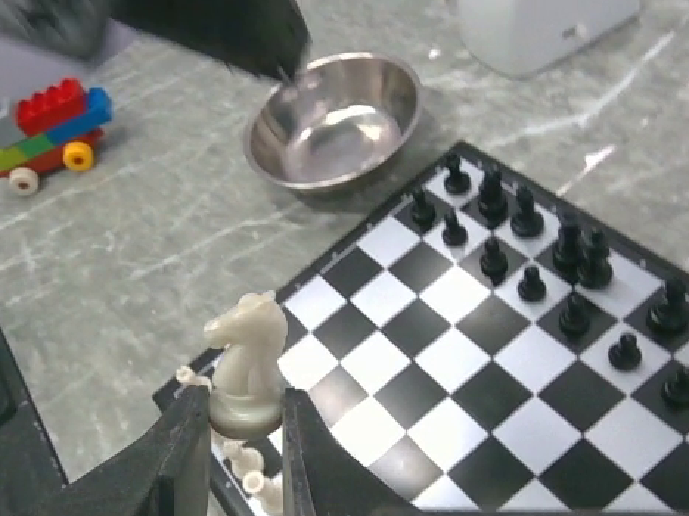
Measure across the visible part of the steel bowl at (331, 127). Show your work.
Real span ≈ 13.7 cm
Edge pixels: (261, 175), (409, 68)
Span in the image = √((409 - 261)² + (175 - 68)²) = 183 px
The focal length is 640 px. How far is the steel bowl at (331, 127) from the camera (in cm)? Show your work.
Distance from the camera = focal length · real span / span in the image = 640 · 13.7 / 183 = 47.9 cm
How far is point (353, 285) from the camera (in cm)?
42.4
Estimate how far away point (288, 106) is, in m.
0.529
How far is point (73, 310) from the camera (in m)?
0.536
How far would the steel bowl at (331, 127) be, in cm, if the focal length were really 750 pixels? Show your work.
Distance from the camera = focal length · real span / span in the image = 750 · 13.7 / 183 = 56.1 cm
